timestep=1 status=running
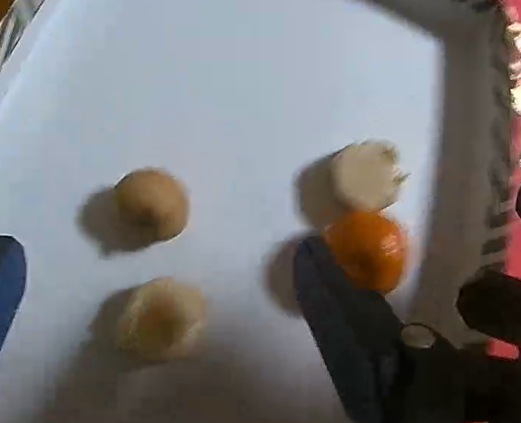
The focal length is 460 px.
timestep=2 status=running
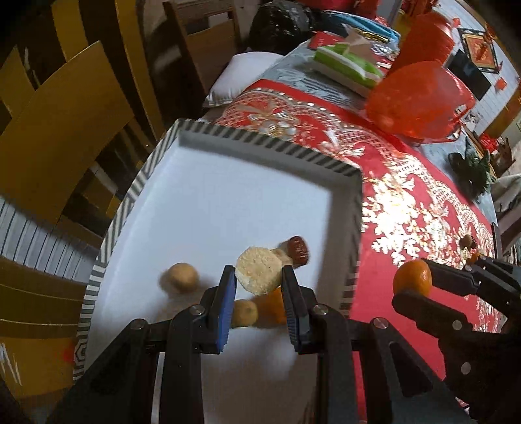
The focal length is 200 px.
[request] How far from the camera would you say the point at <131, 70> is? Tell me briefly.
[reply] 37.4cm.
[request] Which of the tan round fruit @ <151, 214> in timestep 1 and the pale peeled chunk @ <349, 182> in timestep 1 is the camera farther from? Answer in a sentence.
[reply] That would be the pale peeled chunk.
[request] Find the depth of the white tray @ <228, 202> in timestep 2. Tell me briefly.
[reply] Depth: 20.7cm.
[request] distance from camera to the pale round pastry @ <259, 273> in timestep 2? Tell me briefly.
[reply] Roughly 11.6cm from the viewpoint.
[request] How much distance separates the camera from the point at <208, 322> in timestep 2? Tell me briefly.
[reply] Around 7.3cm.
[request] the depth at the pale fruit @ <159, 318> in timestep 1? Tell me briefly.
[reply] Roughly 15.5cm from the viewpoint.
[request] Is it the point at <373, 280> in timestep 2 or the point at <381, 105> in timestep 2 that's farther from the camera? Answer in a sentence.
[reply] The point at <381, 105> in timestep 2 sits farther back.
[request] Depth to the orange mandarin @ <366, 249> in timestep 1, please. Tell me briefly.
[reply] Depth: 16.6cm.
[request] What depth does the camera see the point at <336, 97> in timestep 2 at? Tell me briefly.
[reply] 32.7cm.
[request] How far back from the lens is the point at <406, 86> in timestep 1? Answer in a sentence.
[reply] The depth is 22.2cm.
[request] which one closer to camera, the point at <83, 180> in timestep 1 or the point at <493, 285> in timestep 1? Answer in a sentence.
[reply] The point at <493, 285> in timestep 1 is nearer.
